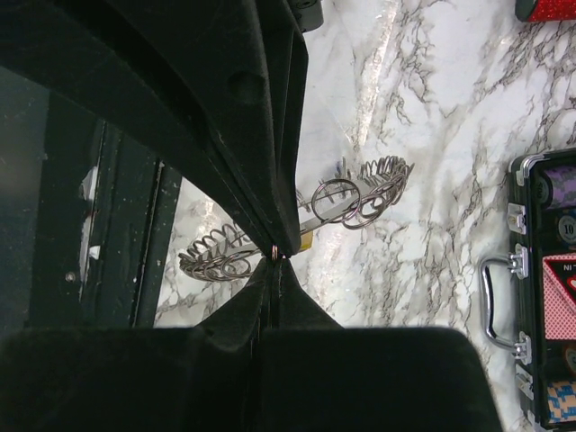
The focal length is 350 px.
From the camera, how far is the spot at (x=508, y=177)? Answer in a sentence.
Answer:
The range from the camera to the spot at (x=508, y=177) is 353 mm.
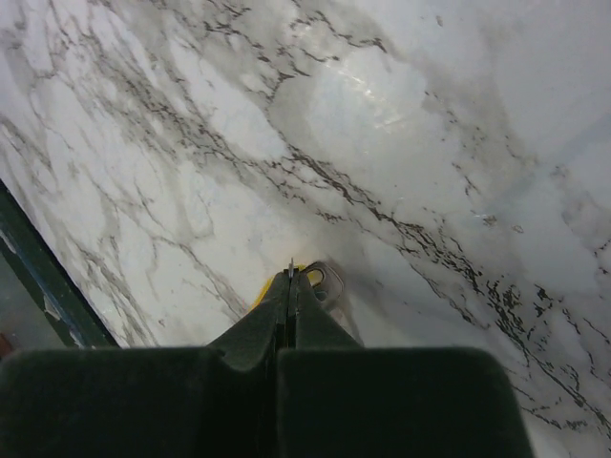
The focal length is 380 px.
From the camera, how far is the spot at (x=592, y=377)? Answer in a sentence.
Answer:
The range from the camera to the spot at (x=592, y=377) is 114 mm.
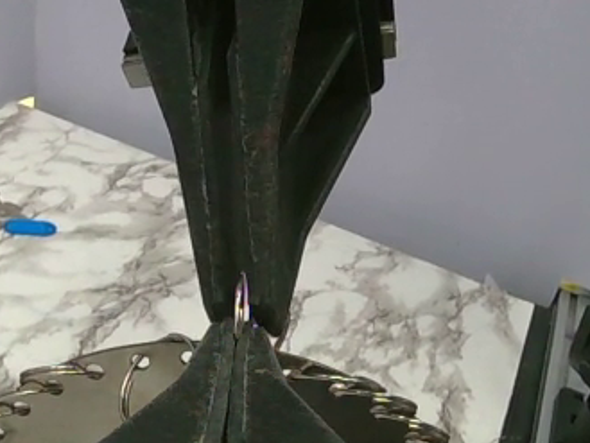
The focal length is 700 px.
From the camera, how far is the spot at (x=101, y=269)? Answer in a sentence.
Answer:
The range from the camera to the spot at (x=101, y=269) is 638 mm.
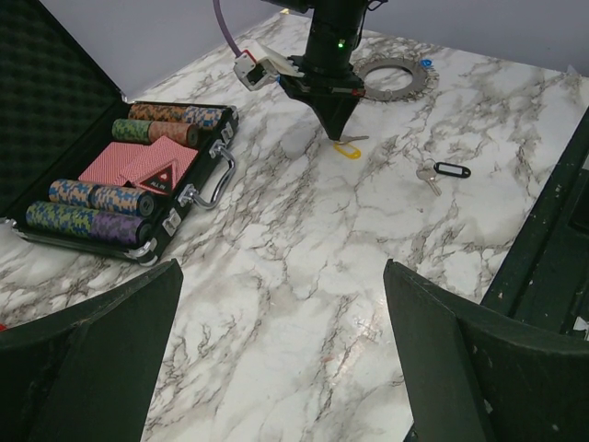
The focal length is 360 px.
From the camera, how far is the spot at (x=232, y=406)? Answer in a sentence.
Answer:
The range from the camera to the spot at (x=232, y=406) is 330 mm.
